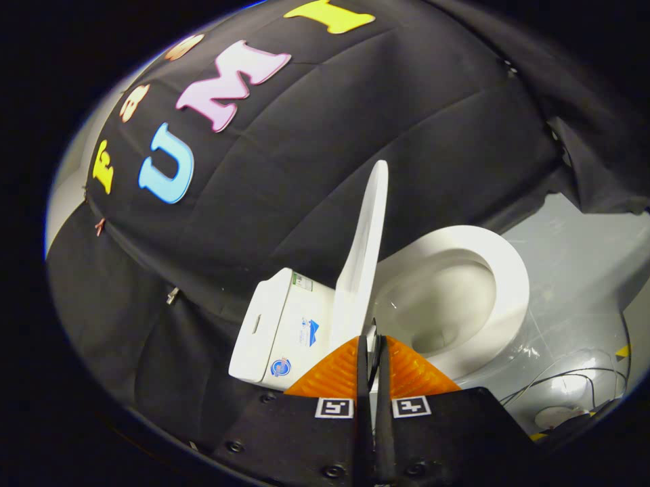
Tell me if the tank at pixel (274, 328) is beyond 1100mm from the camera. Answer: No.
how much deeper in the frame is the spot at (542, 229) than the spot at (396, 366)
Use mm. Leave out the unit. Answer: 418
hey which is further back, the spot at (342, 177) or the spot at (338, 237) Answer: spot at (338, 237)
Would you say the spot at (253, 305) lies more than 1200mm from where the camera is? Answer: No.
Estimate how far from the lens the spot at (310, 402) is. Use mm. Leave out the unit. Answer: 67
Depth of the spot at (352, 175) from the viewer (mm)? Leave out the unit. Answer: 654
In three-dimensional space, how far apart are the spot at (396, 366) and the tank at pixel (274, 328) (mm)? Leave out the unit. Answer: 437
